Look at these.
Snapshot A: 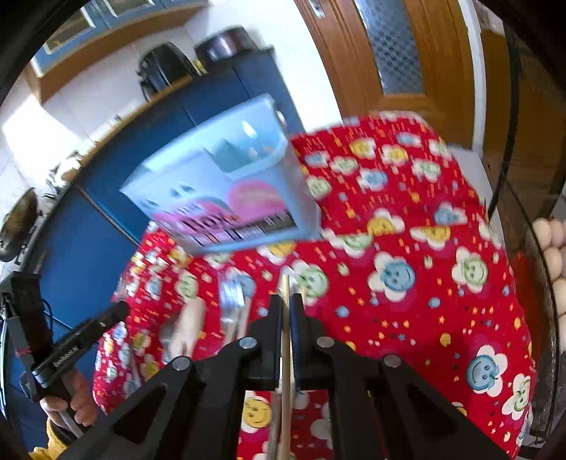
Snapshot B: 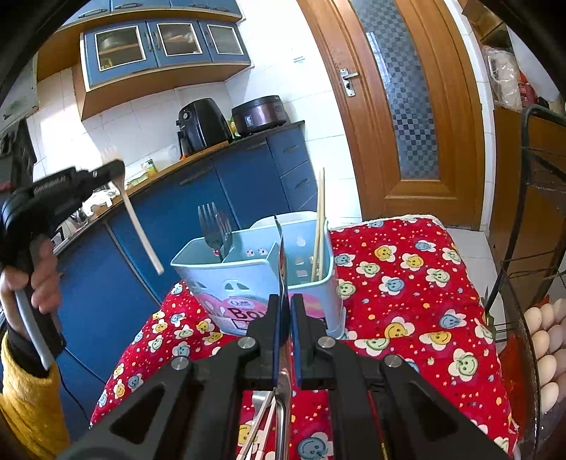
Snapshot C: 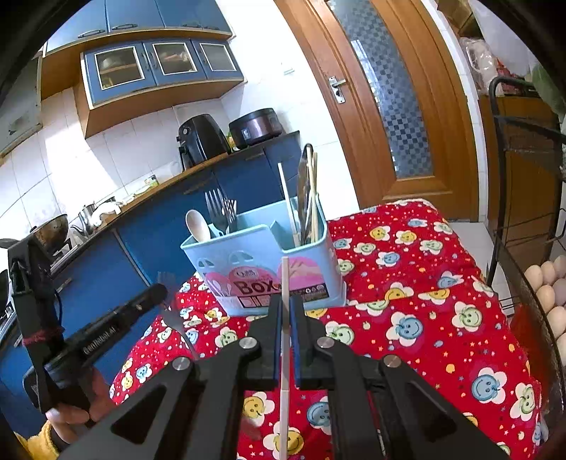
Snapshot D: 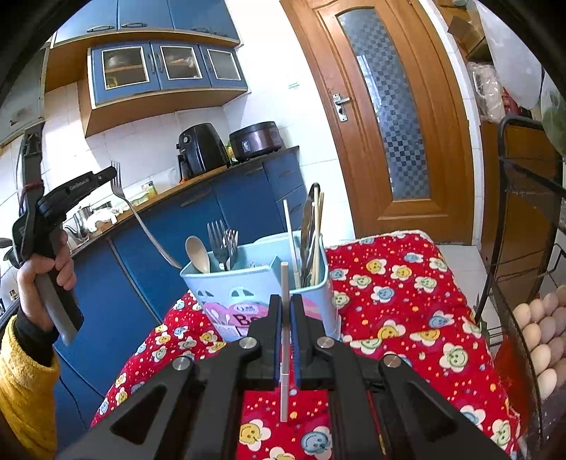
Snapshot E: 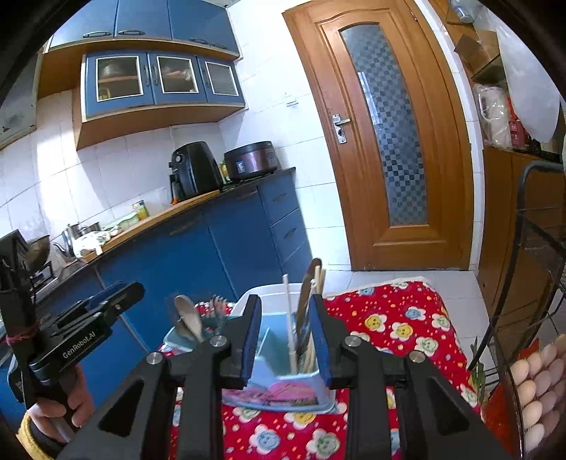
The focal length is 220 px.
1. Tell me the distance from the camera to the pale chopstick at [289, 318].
The image puts the pale chopstick at [289, 318] at a depth of 22.8 cm.
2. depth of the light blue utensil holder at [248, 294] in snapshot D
The light blue utensil holder at [248, 294] in snapshot D appears at a camera distance of 24.5 cm.
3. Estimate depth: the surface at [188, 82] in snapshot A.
Looking through the camera, the surface at [188, 82] in snapshot A is about 60.3 cm away.
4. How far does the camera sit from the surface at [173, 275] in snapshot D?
As far as I can tell, the surface at [173, 275] in snapshot D is 69.8 cm from the camera.
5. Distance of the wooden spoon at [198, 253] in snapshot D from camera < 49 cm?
yes
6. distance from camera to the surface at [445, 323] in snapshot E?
The depth of the surface at [445, 323] in snapshot E is 26.5 cm.
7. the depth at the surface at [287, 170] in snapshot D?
The depth of the surface at [287, 170] in snapshot D is 130.8 cm.
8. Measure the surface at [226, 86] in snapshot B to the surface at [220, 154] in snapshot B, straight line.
distance from the surface at [226, 86] in snapshot B to the surface at [220, 154] in snapshot B is roughly 102.1 cm
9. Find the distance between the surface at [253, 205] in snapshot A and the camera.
The z-distance from the camera to the surface at [253, 205] in snapshot A is 19.0 cm.
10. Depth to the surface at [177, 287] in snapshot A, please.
Along the camera's viewing axis, the surface at [177, 287] in snapshot A is 24.8 cm out.
